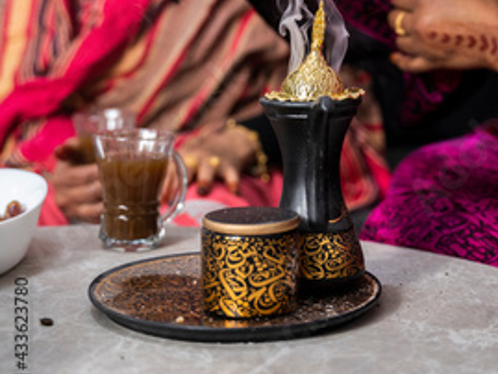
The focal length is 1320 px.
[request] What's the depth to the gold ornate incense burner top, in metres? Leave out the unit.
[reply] 0.886
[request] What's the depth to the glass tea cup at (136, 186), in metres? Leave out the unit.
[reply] 1.010
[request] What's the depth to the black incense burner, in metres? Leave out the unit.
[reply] 0.872
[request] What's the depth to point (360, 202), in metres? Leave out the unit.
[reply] 1.489
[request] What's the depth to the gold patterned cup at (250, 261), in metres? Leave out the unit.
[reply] 0.811
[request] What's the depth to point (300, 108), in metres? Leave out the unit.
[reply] 0.859
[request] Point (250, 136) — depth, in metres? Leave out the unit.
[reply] 1.456
